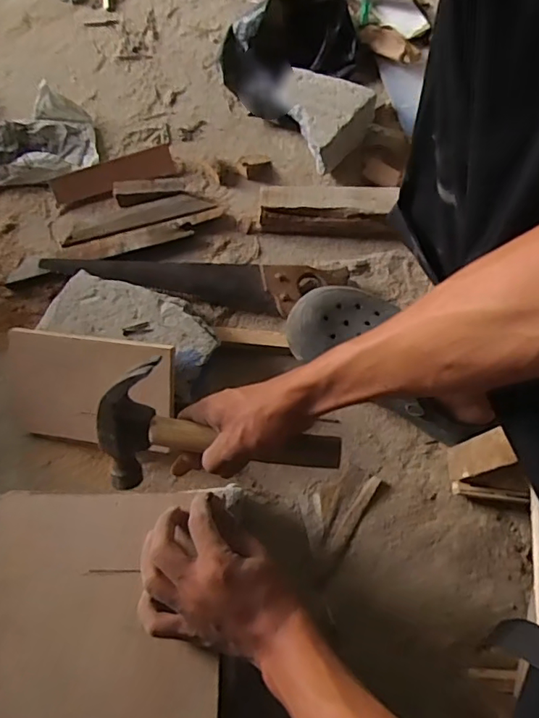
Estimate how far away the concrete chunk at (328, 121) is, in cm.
78.5
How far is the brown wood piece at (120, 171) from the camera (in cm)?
77.6
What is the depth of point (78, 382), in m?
0.614
